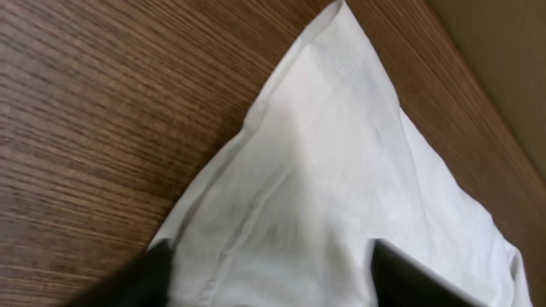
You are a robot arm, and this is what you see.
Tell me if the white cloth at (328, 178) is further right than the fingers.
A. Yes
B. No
A
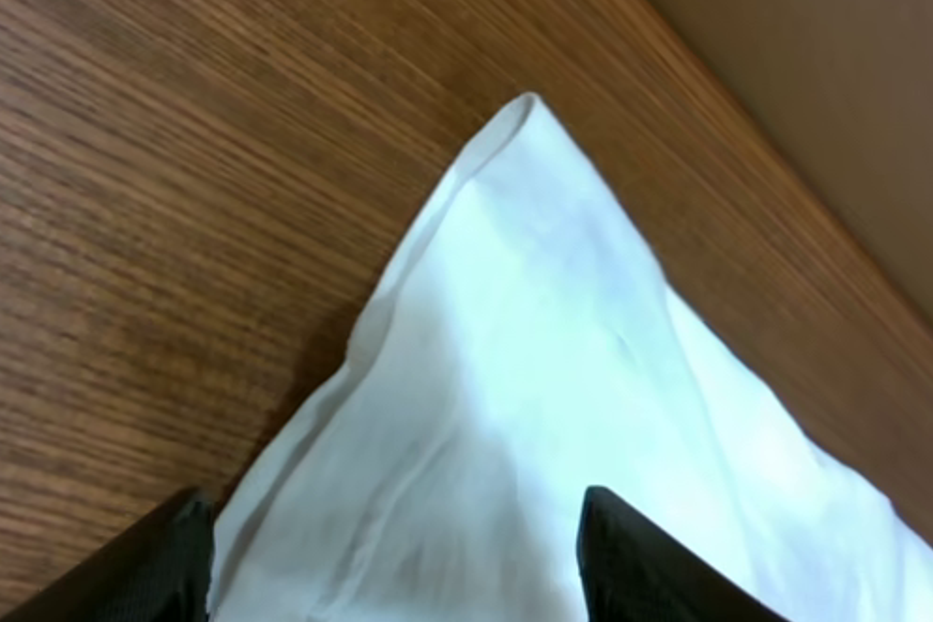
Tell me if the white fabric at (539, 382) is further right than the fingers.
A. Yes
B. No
A
